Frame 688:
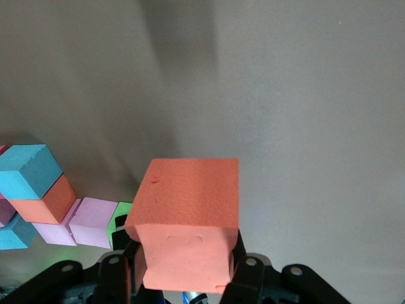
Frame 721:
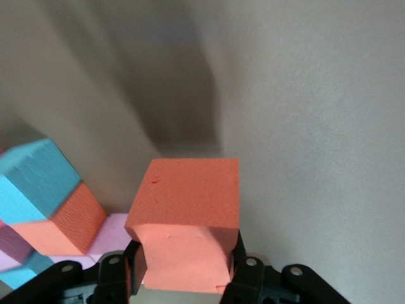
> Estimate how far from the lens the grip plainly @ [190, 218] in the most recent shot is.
12.2 cm
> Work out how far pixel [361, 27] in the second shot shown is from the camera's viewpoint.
16.0 cm
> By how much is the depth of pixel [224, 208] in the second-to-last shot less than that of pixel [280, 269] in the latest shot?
20.6 cm
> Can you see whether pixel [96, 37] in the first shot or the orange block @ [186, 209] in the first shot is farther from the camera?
Pixel [96, 37] in the first shot
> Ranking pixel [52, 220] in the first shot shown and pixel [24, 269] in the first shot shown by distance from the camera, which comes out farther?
Pixel [24, 269] in the first shot shown
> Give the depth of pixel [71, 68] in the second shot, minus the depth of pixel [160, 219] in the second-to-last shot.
8.4 cm
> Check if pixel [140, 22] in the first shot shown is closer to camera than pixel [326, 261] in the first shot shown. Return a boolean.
True
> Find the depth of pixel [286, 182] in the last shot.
24.5 cm
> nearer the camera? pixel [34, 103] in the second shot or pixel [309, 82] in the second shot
Pixel [309, 82] in the second shot
